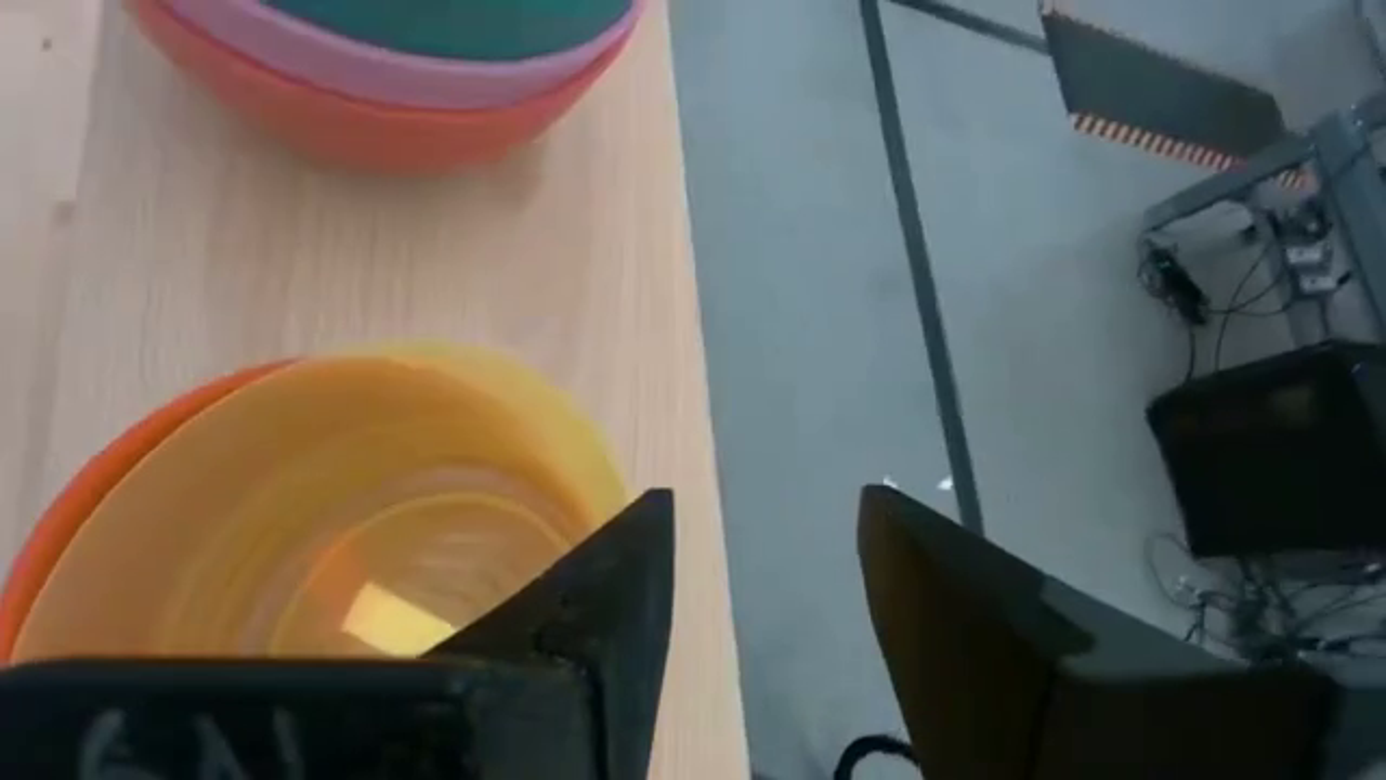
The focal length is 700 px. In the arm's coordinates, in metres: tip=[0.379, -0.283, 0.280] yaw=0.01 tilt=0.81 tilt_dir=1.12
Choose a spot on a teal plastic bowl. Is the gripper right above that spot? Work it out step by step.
Teal plastic bowl: pixel (484, 31)
Where the gripper would land: (548, 582)
Error right in the image ≈ -0.049 m
Error up in the image ≈ 0.107 m
Image right, in the arm's axes = (cos(yaw), sin(yaw)) = (cos(0.01), sin(0.01)) = (1.000, 0.010)
Image up, in the arm's axes = (-sin(yaw), cos(yaw)) = (-0.010, 1.000)
Move = error right × image right + error up × image up = -0.049 × (1.000, 0.010) + 0.107 × (-0.010, 1.000) = (-0.050, 0.107) m
Goal = tip + move = (0.379, -0.283) + (-0.050, 0.107) = (0.329, -0.176) m
Distance to move = √((-0.050)² + 0.107²) = 0.118 m
Lined up (within 0.02 m)? 0.118 ≥ 0.02, so no
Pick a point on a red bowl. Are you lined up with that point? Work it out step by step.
Red bowl: pixel (373, 137)
Where the gripper would land: (548, 582)
Error right in the image ≈ -0.070 m
Error up in the image ≈ 0.110 m
Image right, in the arm's axes = (cos(yaw), sin(yaw)) = (cos(0.01), sin(0.01)) = (1.000, 0.010)
Image up, in the arm's axes = (-sin(yaw), cos(yaw)) = (-0.010, 1.000)
Move = error right × image right + error up × image up = -0.070 × (1.000, 0.010) + 0.110 × (-0.010, 1.000) = (-0.071, 0.109) m
Goal = tip + move = (0.379, -0.283) + (-0.071, 0.109) = (0.308, -0.174) m
Distance to move = √((-0.071)² + 0.109²) = 0.130 m
Lined up (within 0.02 m)? 0.130 ≥ 0.02, so no
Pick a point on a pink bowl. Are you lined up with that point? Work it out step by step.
Pink bowl: pixel (377, 74)
Where the gripper would land: (548, 582)
Error right in the image ≈ -0.070 m
Error up in the image ≈ 0.103 m
Image right, in the arm's axes = (cos(yaw), sin(yaw)) = (cos(0.01), sin(0.01)) = (1.000, 0.010)
Image up, in the arm's axes = (-sin(yaw), cos(yaw)) = (-0.010, 1.000)
Move = error right × image right + error up × image up = -0.070 × (1.000, 0.010) + 0.103 × (-0.010, 1.000) = (-0.071, 0.102) m
Goal = tip + move = (0.379, -0.283) + (-0.071, 0.102) = (0.308, -0.181) m
Distance to move = √((-0.071)² + 0.102²) = 0.124 m
Lined up (within 0.02 m)? 0.124 ≥ 0.02, so no
